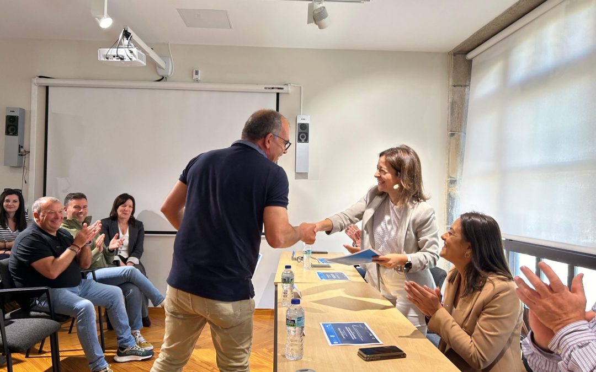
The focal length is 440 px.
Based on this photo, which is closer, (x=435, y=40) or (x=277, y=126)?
(x=277, y=126)

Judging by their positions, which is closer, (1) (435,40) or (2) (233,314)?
(2) (233,314)

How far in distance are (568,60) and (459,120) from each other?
6.58ft

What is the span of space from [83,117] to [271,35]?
248 cm

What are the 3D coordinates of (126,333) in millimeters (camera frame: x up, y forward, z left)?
(-1223, 3666, 1422)

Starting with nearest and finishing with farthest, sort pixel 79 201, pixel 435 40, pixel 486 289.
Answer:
1. pixel 486 289
2. pixel 79 201
3. pixel 435 40

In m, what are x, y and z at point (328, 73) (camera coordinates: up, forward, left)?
(1.39, 5.46, -0.37)

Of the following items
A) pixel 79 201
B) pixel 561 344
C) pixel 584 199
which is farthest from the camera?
pixel 79 201

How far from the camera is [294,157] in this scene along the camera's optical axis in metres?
5.45

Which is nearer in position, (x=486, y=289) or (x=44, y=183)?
(x=486, y=289)

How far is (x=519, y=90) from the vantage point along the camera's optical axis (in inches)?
162

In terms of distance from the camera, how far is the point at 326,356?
1542mm

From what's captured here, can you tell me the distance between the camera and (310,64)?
5.46m

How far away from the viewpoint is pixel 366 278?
326 cm

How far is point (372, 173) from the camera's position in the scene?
5426mm

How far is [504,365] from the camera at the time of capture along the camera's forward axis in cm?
170

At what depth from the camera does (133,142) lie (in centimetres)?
537

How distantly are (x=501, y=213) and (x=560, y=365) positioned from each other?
11.1 feet

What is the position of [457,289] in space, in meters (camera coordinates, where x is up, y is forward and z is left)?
(-0.48, 2.05, -0.74)

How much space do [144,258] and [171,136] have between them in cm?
151

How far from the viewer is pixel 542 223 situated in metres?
3.62

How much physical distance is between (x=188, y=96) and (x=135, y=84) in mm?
634

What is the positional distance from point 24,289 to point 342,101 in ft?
12.7
